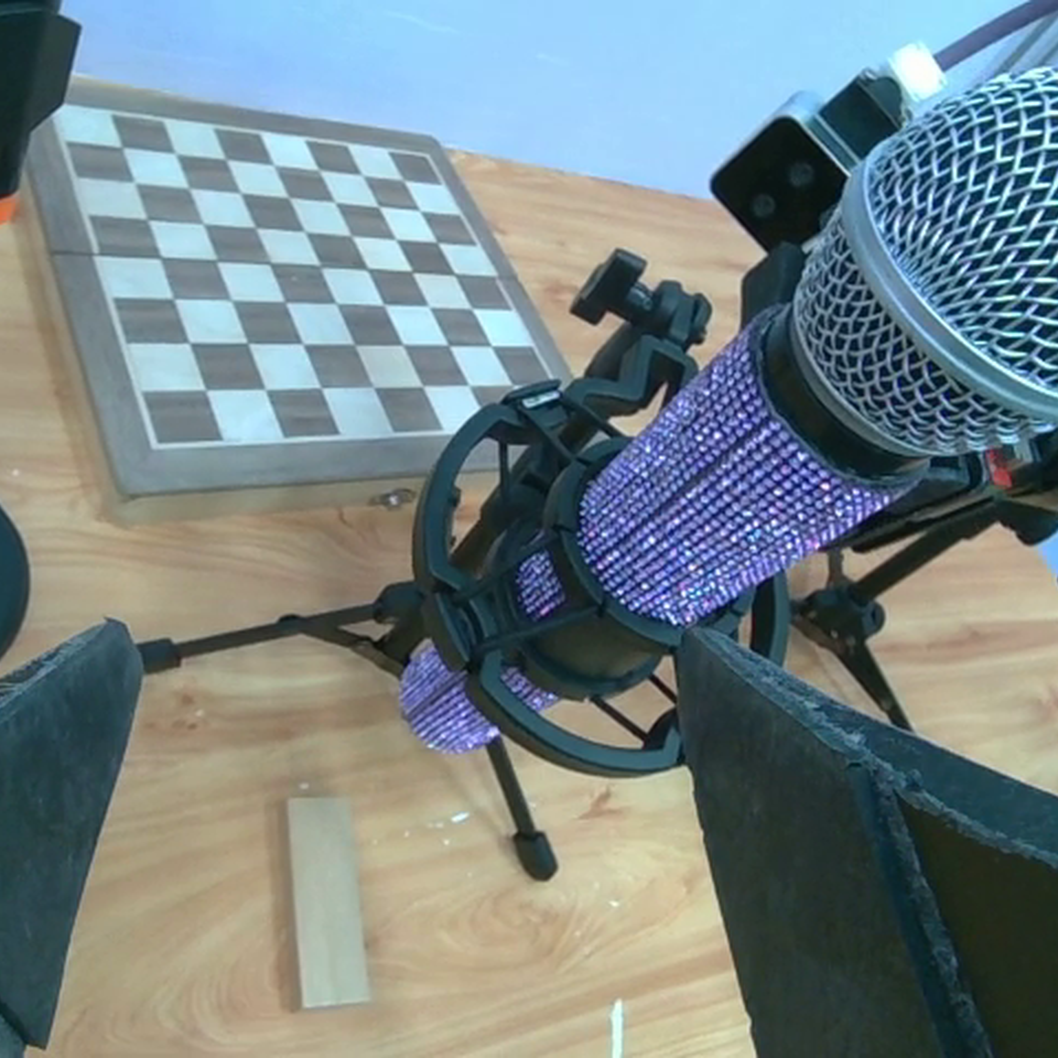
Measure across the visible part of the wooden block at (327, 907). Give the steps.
True size ≈ 7.4 cm
Endpoints: (317, 798), (336, 1005)
Apparent size = √((336 − 317)² + (1005 − 798)²) = 208 px
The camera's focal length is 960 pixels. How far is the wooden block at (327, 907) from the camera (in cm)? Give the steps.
Distance = focal length × true size / apparent size = 960 × 7.4 / 208 = 34.2 cm
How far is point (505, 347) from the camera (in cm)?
56.7
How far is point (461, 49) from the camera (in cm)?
65.8
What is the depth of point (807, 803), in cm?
10.1
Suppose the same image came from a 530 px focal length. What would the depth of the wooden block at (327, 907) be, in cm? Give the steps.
Distance = focal length × true size / apparent size = 530 × 7.4 / 208 = 18.9 cm
